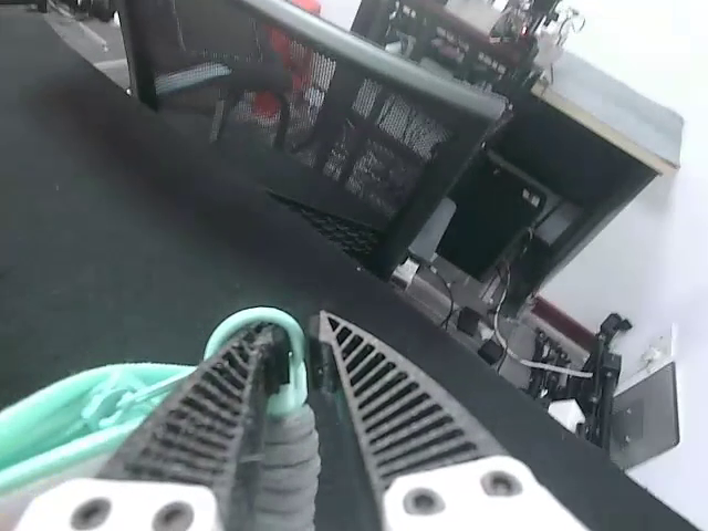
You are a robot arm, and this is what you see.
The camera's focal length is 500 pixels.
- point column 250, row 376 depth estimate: 10.9 cm.
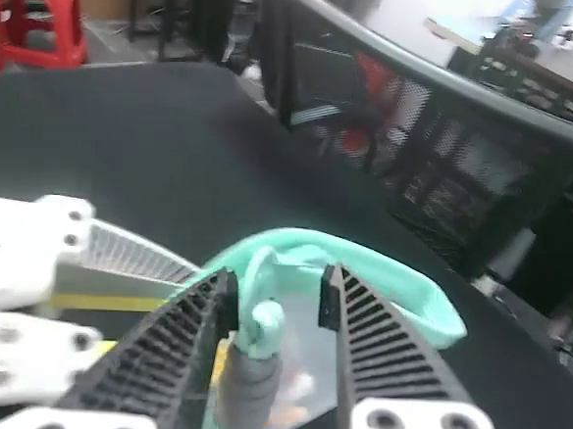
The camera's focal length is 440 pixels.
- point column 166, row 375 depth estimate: 8.7 cm.
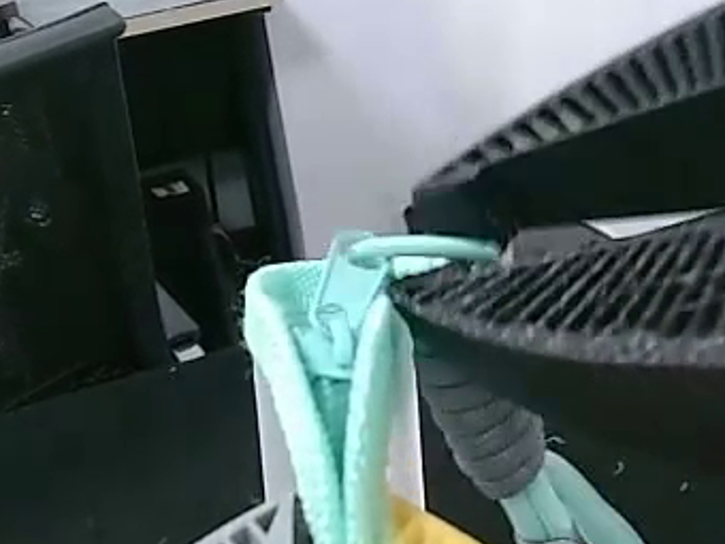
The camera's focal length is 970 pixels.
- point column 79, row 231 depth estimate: 72.3 cm.
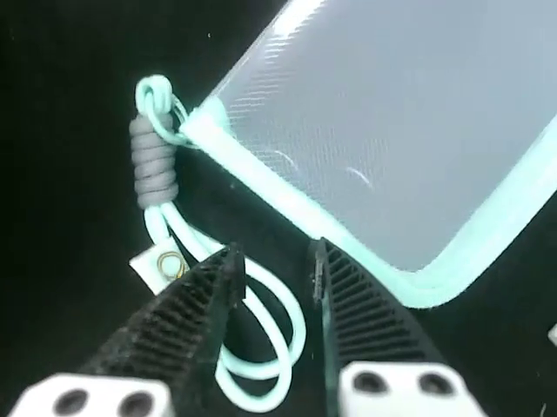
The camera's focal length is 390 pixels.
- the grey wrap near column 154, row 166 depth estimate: 15.0 cm.
